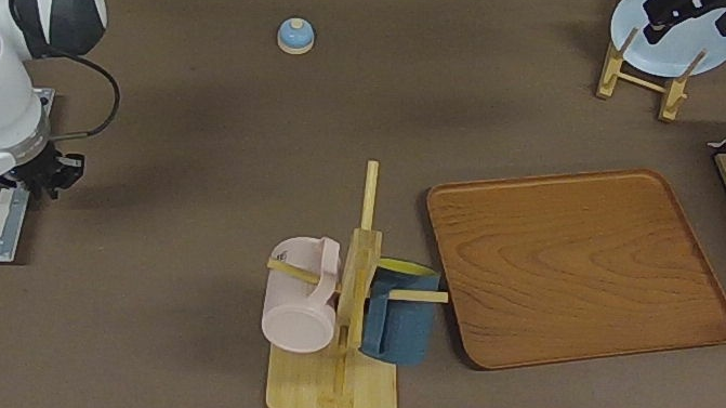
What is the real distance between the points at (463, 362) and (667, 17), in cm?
47.9
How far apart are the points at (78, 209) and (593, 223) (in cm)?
74.9
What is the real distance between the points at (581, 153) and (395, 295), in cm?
52.7
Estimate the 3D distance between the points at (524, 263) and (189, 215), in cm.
47.7
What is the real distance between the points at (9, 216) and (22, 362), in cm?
19.5
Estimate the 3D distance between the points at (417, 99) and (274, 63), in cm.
24.7
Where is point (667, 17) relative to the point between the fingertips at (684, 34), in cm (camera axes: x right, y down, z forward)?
-5.7, -0.9, -6.3
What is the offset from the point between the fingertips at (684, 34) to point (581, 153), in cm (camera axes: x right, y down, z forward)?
0.6, 15.3, 27.2
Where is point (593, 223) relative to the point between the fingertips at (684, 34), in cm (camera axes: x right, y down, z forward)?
-1.0, 25.0, 19.9
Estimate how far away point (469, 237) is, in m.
0.948
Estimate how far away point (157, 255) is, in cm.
93.1
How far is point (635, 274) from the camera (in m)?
0.923
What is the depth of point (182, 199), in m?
0.983
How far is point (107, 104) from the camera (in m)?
1.080
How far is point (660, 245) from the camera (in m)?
0.947
